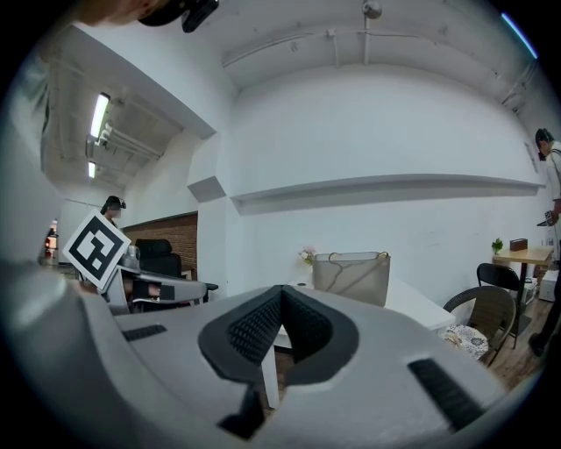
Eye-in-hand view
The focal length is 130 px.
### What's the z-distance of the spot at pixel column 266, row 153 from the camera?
approx. 108 cm

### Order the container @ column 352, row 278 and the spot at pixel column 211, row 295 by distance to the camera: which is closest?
the container @ column 352, row 278

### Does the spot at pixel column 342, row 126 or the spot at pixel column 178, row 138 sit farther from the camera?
the spot at pixel column 178, row 138

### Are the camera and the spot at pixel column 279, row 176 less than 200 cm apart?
yes

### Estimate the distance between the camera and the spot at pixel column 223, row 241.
approx. 105 cm

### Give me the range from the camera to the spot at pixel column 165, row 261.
approx. 95 cm

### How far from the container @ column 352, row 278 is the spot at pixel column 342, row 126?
approx. 110 cm

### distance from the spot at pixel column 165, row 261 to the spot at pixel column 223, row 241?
approx. 62 cm

